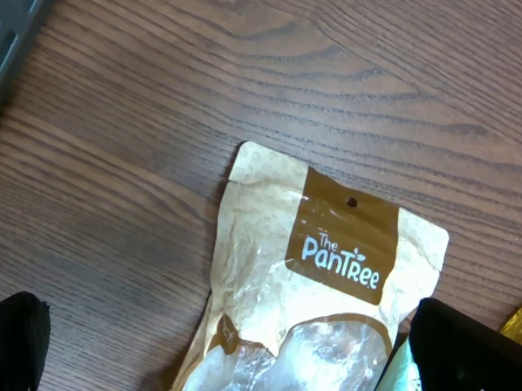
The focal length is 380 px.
[request] How far is the pouch at pixel (341, 261) from the end effector fingertips? Answer in cm. Leave out the unit.
[reply] 13.8
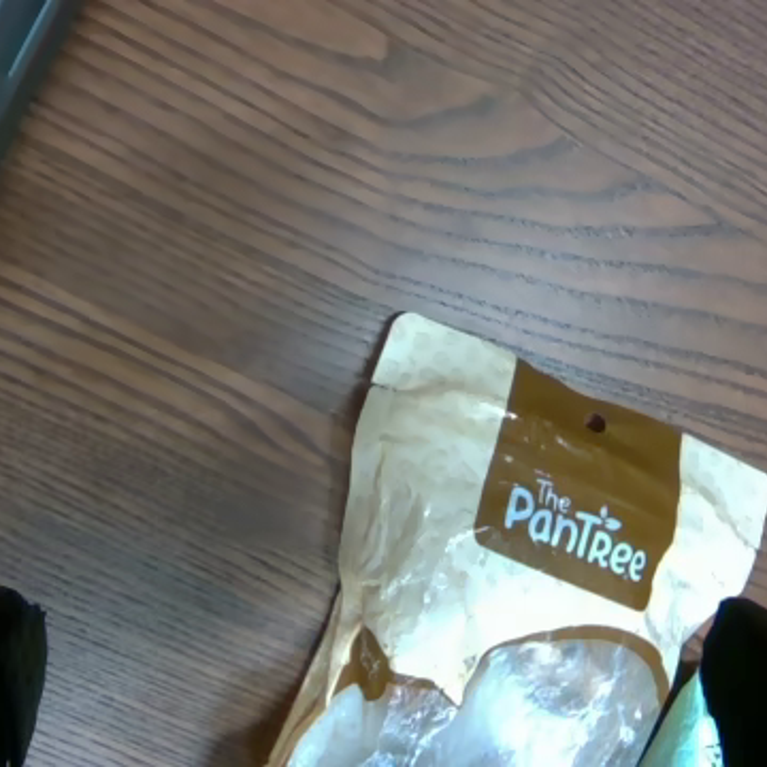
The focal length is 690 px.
[request] How far is the pouch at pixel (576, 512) from the end effector fingertips? Answer in cm. Leave out the unit.
[reply] 14.1
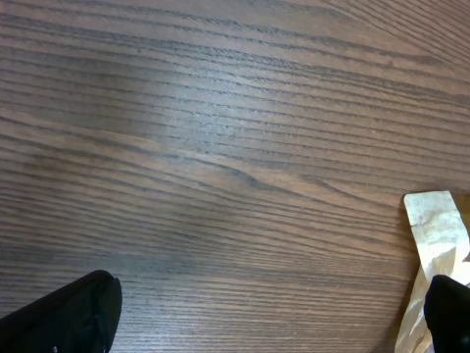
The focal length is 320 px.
[request] How far is the snack bag at pixel (463, 256) from the end effector fingertips? Answer in cm. Leave out the unit.
[reply] 22.7
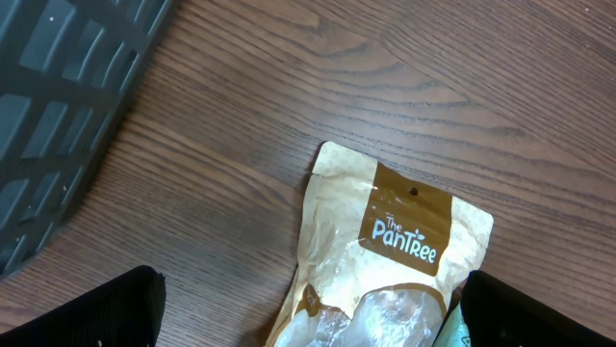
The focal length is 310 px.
[request] How far is the pouch from the end effector fingertips? Answer in cm. Leave out the unit.
[reply] 13.1
